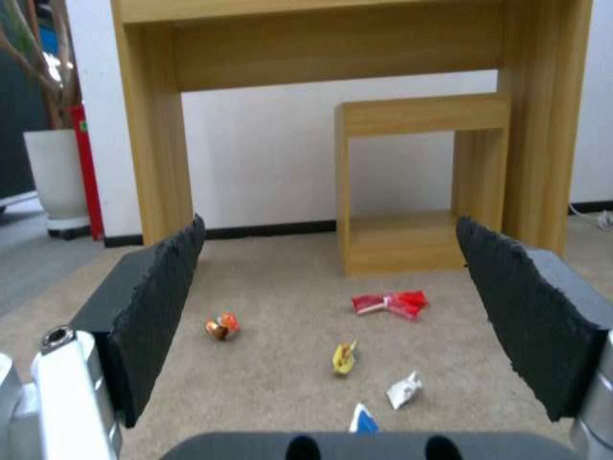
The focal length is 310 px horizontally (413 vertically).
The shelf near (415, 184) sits 1.62 metres from the camera.
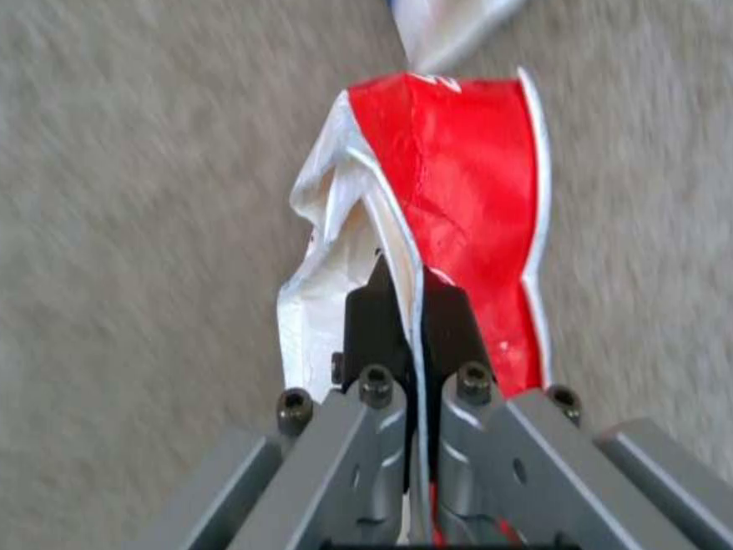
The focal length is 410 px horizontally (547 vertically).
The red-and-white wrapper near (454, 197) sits 0.14 metres from the camera.
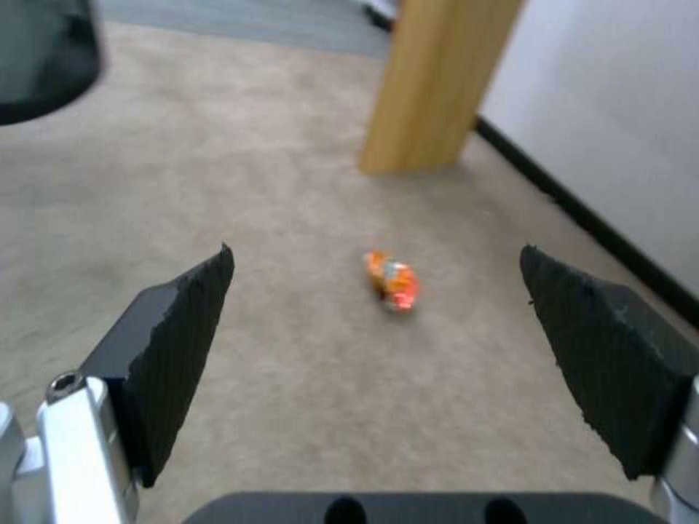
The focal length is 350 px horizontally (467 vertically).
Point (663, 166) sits 0.79 metres from the camera.
